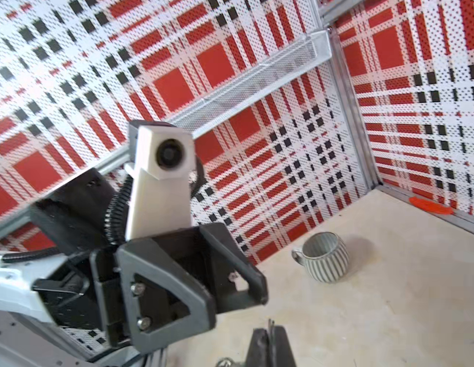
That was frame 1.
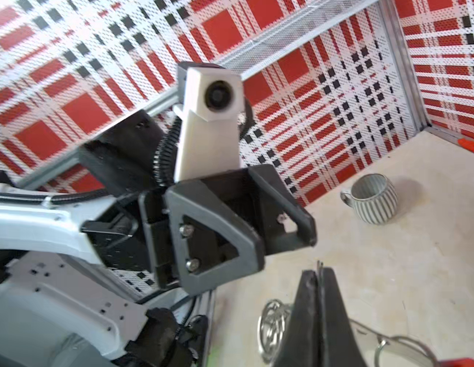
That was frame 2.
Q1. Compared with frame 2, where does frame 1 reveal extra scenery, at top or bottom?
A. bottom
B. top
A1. B.

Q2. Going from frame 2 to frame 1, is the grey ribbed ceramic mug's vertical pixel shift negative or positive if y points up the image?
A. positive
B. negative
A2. B.

